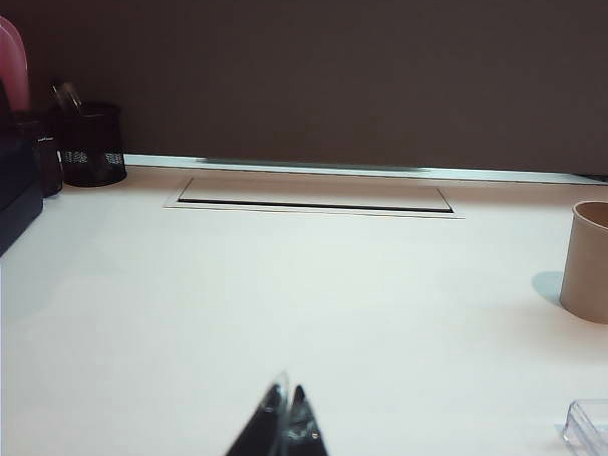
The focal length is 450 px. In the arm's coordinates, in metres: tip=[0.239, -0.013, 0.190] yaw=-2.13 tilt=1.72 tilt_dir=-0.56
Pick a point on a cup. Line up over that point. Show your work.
Cup: at (603, 270)
Going straight down, the gripper lands: below the image
Gap right in the image ≈ 0.239 m
Gap up in the image ≈ 0.270 m
Image right, in the arm's axes = (cos(yaw), sin(yaw)) = (cos(-2.13), sin(-2.13)) = (-0.531, -0.848)
Image up, in the arm's axes = (-sin(yaw), cos(yaw)) = (0.848, -0.531)
Move = gap right * image right + gap up * image up = 0.239 * (-0.531, -0.848) + 0.270 * (0.848, -0.531) = (0.102, -0.346) m
Target = tip + move = (0.239, -0.013) + (0.102, -0.346) = (0.341, -0.359) m
Length of the move = sqrt(0.102^2 + (-0.346)^2) = 0.361 m
Lined up already (within 0.02 m)? 0.361 >= 0.02, so no
